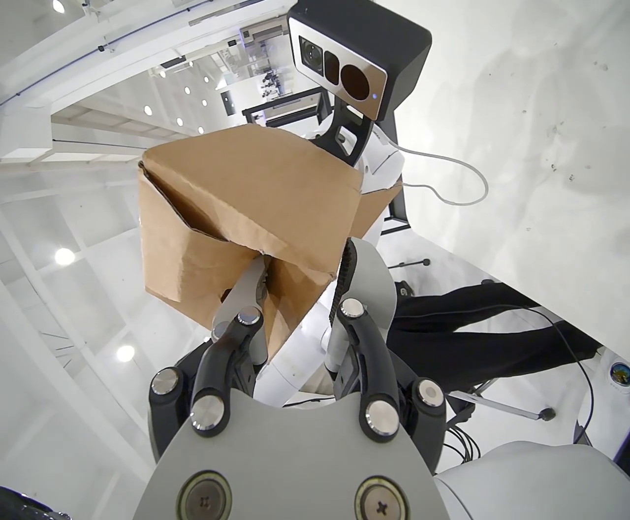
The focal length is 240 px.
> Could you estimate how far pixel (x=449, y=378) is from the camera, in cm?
72.3 centimetres.
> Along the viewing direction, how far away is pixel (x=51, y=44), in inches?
100.3 inches.
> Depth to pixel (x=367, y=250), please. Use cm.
12.2 centimetres.
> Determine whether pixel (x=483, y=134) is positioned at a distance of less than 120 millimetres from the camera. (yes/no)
No.
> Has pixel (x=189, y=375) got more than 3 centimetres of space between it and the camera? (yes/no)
Yes.
